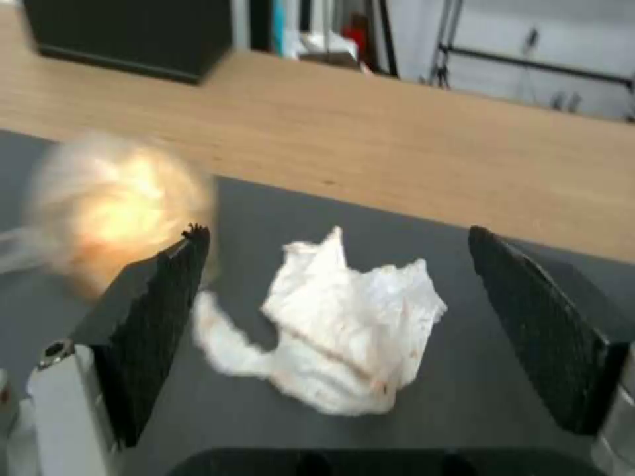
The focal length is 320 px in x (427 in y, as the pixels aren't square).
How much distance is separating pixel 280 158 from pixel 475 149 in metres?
0.22

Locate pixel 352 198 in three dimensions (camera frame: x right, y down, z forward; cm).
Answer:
(2.8, -2.6, 27.2)

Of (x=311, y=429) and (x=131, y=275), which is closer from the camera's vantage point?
(x=131, y=275)

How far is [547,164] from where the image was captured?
0.36 m

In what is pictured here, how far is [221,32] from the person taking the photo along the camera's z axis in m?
0.41

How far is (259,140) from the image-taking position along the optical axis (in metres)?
0.31

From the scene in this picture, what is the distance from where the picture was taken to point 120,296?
0.273 ft

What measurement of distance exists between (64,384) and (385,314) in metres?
0.15

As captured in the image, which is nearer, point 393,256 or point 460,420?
point 460,420

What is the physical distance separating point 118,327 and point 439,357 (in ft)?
0.51

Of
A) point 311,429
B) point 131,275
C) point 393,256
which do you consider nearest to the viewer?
point 131,275

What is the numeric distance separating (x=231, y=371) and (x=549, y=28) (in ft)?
9.63

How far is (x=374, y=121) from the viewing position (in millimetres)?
366

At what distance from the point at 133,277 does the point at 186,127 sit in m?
0.25

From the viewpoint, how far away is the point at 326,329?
0.572 ft

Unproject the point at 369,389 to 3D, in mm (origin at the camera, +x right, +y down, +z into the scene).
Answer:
(24, 55, 158)

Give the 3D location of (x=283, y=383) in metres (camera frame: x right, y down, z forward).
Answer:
(-0.018, 0.053, 0.159)

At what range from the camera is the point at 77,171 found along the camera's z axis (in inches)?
6.59

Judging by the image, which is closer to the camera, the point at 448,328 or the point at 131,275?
the point at 131,275

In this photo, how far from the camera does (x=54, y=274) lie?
0.609 feet

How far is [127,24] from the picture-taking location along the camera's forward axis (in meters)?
0.35

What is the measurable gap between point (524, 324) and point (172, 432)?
5.58 inches

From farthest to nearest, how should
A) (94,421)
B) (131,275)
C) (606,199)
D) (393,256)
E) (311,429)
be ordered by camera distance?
(606,199) → (393,256) → (311,429) → (131,275) → (94,421)
